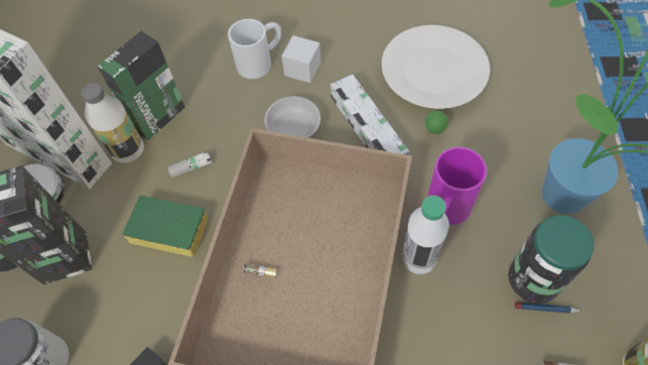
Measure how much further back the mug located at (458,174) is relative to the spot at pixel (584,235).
6.9in
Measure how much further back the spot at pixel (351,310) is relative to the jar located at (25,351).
4.4in
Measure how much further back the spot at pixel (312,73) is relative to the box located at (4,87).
12.3in
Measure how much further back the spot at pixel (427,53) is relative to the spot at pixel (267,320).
9.4in
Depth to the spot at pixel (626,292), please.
33.2in
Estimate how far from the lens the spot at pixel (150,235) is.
34.8in
